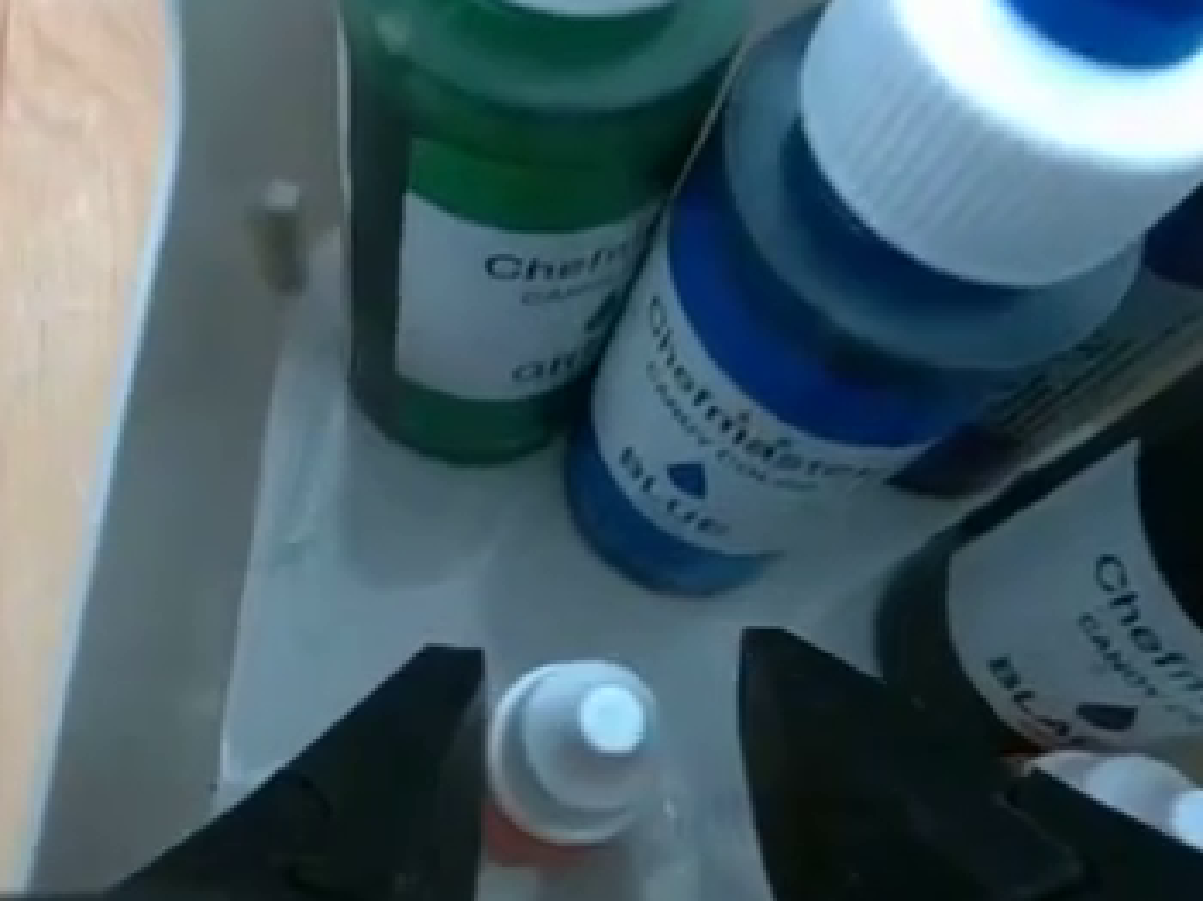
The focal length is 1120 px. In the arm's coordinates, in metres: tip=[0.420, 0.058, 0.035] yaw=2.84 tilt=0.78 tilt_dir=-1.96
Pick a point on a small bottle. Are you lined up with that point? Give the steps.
Small bottle: pixel (565, 758)
Where the gripper would land, going straight down: (616, 669)
Error right in the picture ≈ -0.005 m
Error up in the picture ≈ -0.008 m
Picture right, in the arm's axes = (cos(yaw), sin(yaw)) = (cos(2.84), sin(2.84)) = (-0.955, 0.297)
Picture up, in the arm's axes = (-sin(yaw), cos(yaw)) = (-0.297, -0.955)
Move = error right × picture right + error up × picture up = -0.005 × (-0.955, 0.297) + (-0.008) × (-0.297, -0.955) = (0.007, 0.006) m
Goal = tip + move = (0.420, 0.058) + (0.007, 0.006) = (0.427, 0.064) m
Distance to move = √(0.007² + 0.006²) = 0.009 m
Lined up (within 0.02 m)? 0.009 < 0.02, so yes
